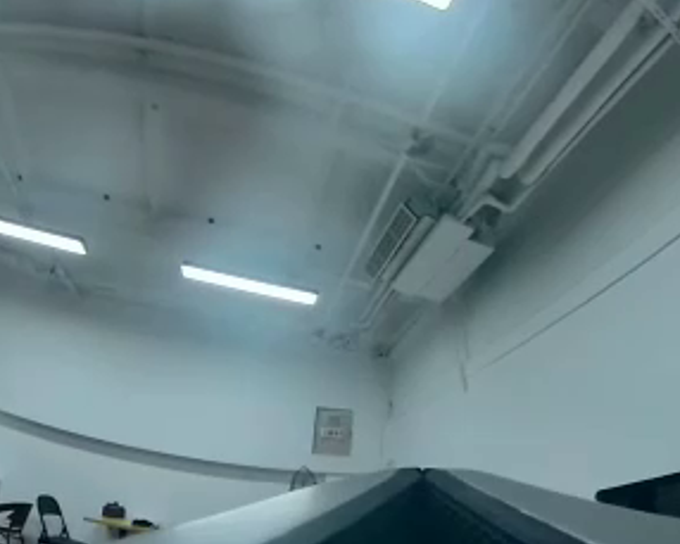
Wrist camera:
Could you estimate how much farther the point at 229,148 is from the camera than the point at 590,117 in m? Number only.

1.43

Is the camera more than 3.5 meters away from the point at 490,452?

No

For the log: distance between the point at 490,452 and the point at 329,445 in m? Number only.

2.40

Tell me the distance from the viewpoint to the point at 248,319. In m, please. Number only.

4.73

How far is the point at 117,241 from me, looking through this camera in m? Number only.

3.86

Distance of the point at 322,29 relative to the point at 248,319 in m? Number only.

3.54

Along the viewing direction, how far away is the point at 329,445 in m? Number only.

4.19

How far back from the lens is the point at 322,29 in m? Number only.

2.10

